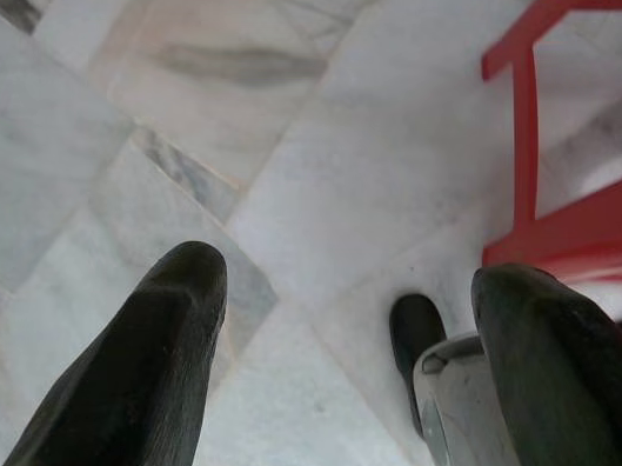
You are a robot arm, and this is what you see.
Guess how far the spot at pixel <503, 271> is from the lens. I need it in metres. Roughly is fine.
0.09 m
Guess how far the spot at pixel <526, 384> is from the lens. I need it in metres. Roughly is fine.
0.08 m
Guess how far the spot at pixel <328, 235> is from the lens. I need it in metres. Roughly is fine.
0.66 m
Guess how far the spot at pixel <194, 281> is from the lens. I need it in metres. Roughly is fine.
0.08 m
Guess how far the spot at pixel <343, 112> is from the lens. I need it in metres. Roughly is fine.
0.68 m
